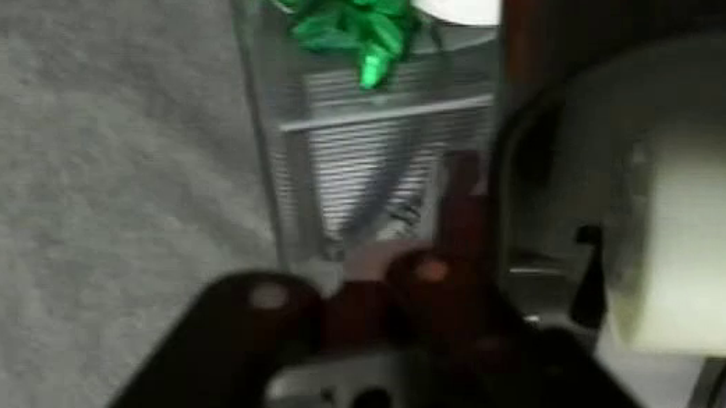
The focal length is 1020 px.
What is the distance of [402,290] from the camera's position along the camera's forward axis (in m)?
0.120

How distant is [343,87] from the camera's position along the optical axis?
0.352 m

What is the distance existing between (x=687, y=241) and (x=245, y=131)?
28.5 centimetres

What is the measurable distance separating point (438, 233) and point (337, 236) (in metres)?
0.306

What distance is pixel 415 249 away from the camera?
0.414 ft

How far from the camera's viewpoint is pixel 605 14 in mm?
113

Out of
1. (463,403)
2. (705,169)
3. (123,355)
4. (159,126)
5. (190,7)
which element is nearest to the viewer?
(463,403)

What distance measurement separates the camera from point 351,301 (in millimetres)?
126

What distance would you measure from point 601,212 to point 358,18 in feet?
0.617

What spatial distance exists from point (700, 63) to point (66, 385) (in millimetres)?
416

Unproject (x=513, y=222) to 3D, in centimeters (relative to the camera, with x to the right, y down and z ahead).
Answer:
(2.1, 0.3, 14.4)

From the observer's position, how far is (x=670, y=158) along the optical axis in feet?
0.440

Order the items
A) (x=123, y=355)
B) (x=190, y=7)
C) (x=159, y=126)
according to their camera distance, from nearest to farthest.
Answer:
(x=190, y=7)
(x=159, y=126)
(x=123, y=355)

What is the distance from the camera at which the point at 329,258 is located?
0.450m

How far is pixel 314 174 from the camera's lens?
0.420 m

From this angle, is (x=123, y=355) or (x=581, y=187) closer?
(x=581, y=187)

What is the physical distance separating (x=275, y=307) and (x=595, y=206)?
0.053m

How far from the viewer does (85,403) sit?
497 mm

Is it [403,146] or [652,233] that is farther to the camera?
[403,146]

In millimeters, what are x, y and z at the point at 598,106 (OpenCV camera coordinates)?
(31, -13, 130)

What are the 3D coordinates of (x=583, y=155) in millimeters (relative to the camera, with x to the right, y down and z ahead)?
(30, -7, 137)

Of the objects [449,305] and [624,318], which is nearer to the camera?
[449,305]

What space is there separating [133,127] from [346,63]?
102mm
